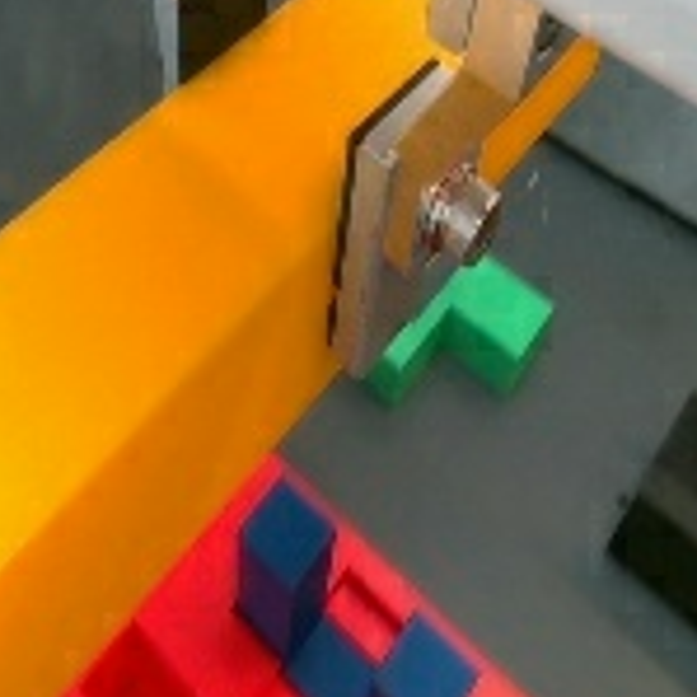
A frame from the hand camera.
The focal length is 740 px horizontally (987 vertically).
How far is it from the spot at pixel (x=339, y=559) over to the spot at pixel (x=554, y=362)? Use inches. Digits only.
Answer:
8.6
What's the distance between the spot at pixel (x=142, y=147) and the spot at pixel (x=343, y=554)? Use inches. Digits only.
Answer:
9.9
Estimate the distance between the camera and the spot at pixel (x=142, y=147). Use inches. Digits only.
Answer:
5.4
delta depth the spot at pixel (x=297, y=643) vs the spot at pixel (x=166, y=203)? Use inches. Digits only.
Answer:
8.0
